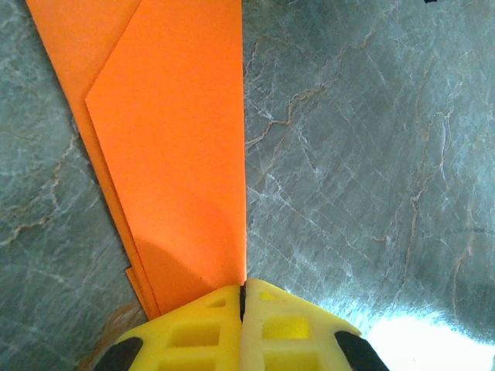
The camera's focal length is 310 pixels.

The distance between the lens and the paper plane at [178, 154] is 0.084m.
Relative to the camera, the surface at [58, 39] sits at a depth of 0.071m.
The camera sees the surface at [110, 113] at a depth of 0.076m.
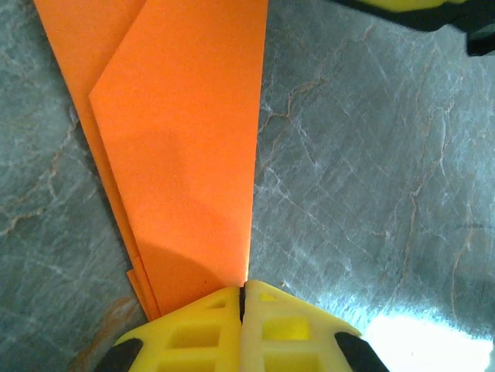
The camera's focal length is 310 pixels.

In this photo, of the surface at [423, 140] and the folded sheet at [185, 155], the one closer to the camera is the folded sheet at [185, 155].
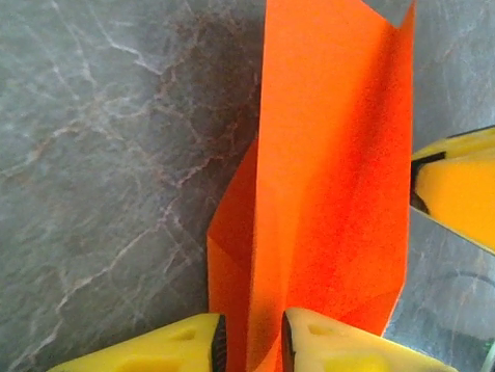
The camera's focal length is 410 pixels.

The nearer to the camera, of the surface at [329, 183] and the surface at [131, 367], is the surface at [131, 367].
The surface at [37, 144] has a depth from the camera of 0.071m.
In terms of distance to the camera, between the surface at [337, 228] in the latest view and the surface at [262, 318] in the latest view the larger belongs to the surface at [337, 228] in the latest view.
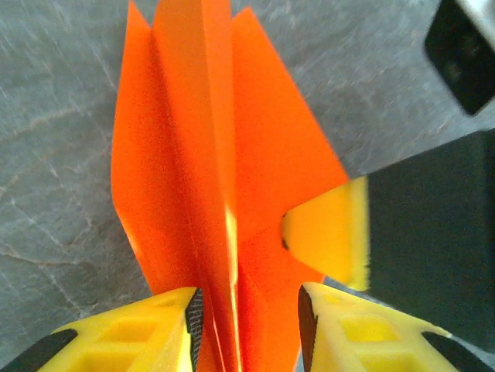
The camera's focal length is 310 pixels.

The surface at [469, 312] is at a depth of 0.078m.
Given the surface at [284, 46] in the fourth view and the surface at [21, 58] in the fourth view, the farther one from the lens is the surface at [284, 46] in the fourth view.
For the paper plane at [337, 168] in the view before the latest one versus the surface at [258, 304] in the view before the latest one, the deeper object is the paper plane at [337, 168] in the view before the latest one.
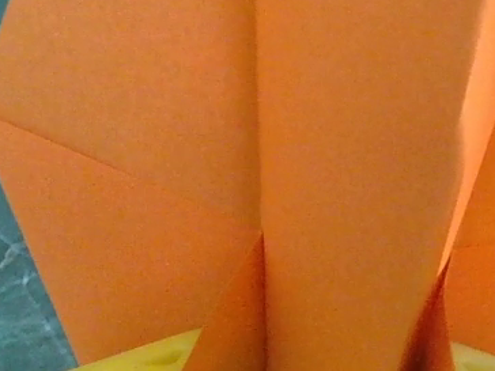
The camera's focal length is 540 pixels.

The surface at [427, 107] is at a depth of 0.079m.
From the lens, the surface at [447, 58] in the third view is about 0.213m away.
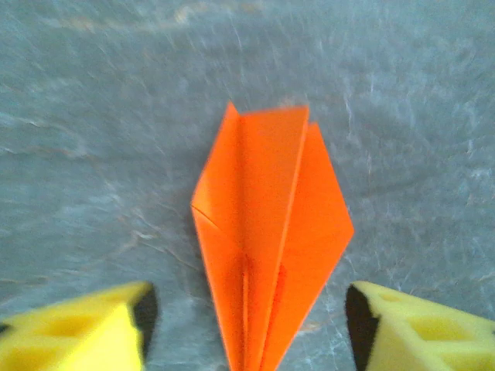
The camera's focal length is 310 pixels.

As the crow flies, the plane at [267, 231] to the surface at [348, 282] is 0.085m.
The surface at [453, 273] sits 0.250m from the camera.
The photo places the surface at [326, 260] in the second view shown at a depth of 0.123m.
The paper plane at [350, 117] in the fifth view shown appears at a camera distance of 0.082m.
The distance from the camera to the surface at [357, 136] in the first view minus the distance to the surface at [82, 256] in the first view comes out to 0.072m.
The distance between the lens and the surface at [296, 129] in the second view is 0.120m.
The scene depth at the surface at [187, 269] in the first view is 0.085m.
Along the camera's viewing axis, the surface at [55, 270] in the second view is 0.069m out.
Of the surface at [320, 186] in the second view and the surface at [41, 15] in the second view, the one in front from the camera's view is the surface at [41, 15] in the second view.
